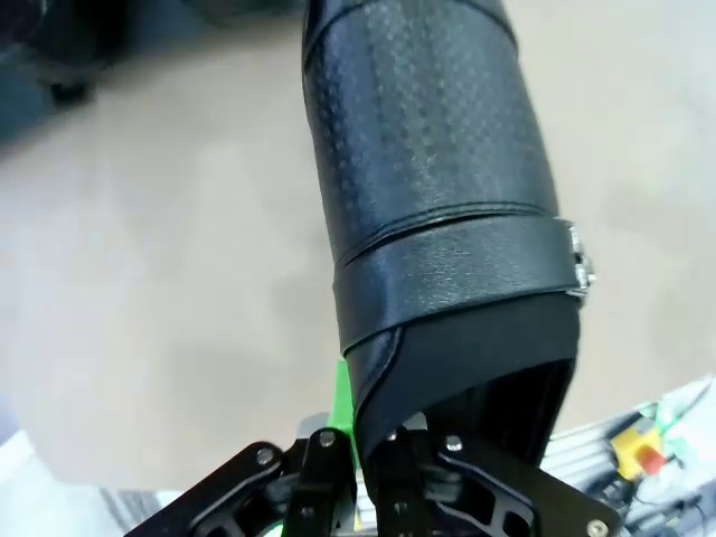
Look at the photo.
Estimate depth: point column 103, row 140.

around 0.283 m

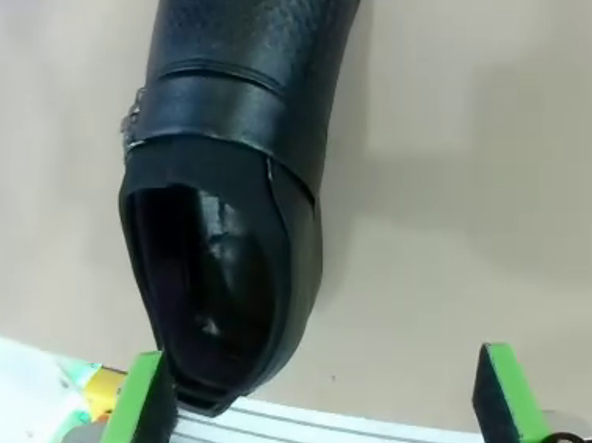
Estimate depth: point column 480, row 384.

around 0.132 m

